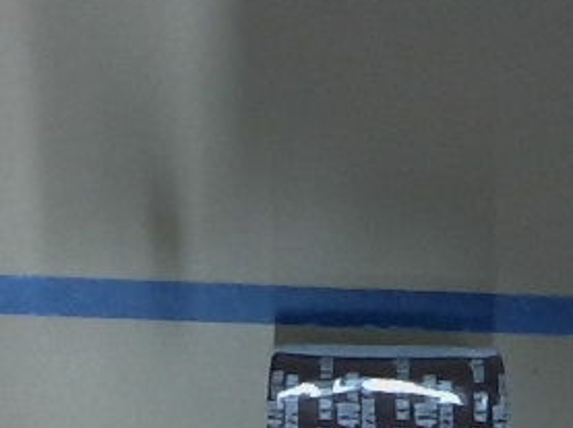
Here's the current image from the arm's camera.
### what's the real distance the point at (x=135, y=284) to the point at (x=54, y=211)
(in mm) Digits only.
25

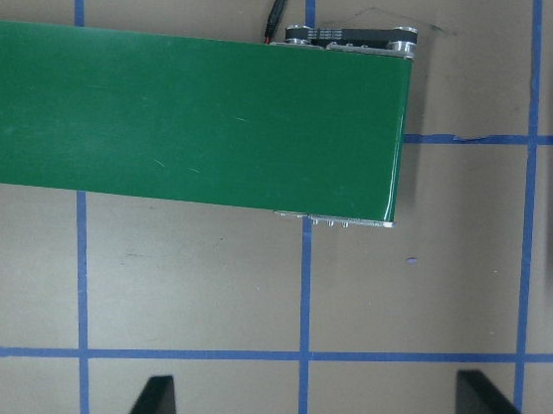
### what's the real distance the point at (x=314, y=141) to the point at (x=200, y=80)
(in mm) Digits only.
118

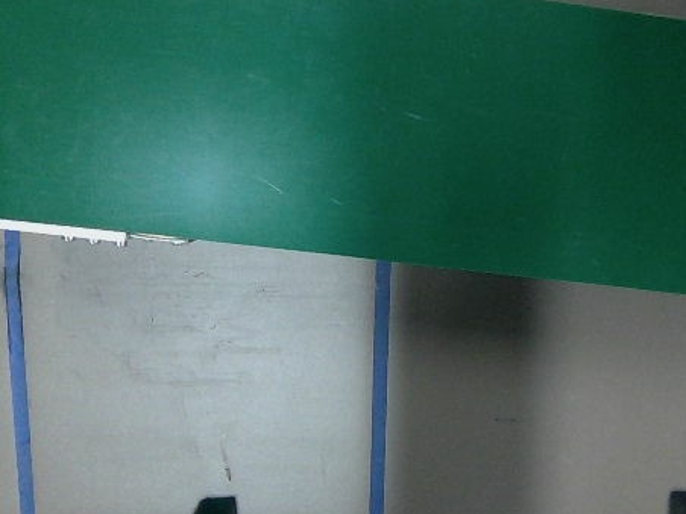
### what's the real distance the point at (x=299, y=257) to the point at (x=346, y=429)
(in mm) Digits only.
124

